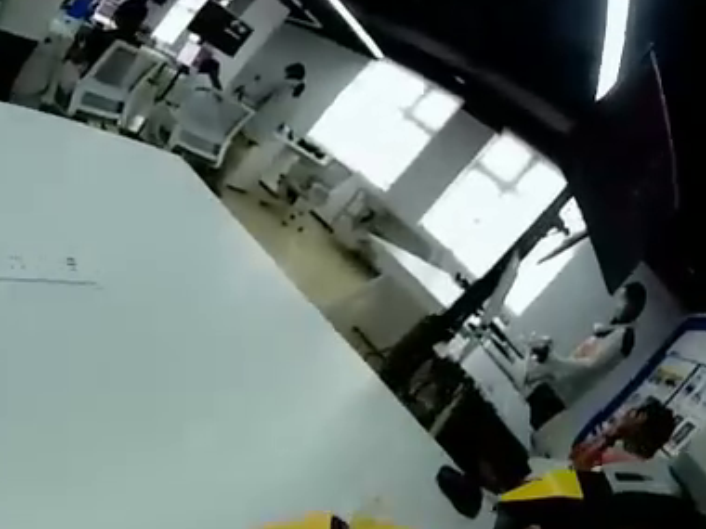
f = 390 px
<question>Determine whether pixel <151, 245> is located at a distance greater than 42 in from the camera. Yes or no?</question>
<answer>No.</answer>
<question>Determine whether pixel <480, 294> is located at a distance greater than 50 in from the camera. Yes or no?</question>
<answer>No.</answer>
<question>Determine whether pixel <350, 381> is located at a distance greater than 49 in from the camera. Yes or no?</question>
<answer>No.</answer>
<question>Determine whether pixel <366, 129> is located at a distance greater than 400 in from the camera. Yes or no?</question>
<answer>No.</answer>
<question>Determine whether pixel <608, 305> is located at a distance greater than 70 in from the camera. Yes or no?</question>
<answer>Yes.</answer>
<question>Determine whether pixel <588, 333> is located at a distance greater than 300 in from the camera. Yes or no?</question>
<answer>No.</answer>
